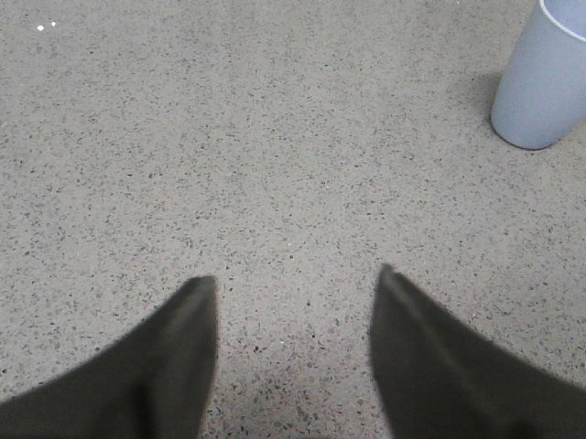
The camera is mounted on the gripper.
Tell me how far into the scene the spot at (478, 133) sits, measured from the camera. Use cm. 37.3
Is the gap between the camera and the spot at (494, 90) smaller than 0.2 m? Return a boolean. False
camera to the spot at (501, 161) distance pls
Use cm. 35.7
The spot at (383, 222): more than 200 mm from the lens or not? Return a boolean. True
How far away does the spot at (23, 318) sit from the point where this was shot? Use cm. 25.5
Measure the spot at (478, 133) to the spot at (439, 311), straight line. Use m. 0.316
